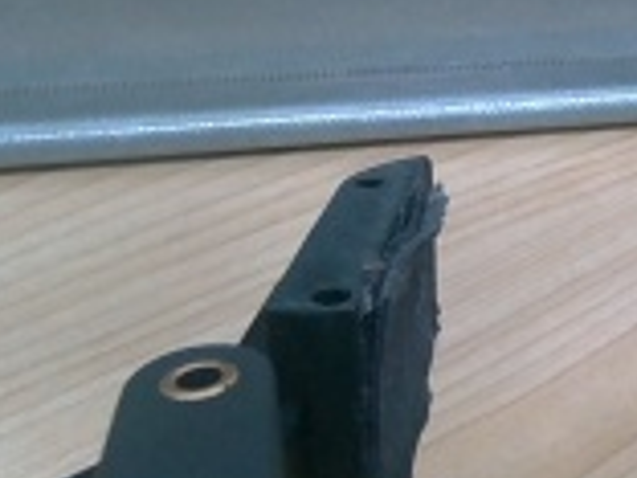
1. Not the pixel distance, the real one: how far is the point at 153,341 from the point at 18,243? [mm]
That's roughly 42 mm.
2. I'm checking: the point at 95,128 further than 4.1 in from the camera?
yes
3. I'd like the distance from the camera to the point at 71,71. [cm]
I'd say 24.6 cm.
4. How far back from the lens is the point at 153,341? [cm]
18.4 cm or so.
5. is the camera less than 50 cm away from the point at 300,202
yes
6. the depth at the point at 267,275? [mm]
Roughly 193 mm from the viewpoint.
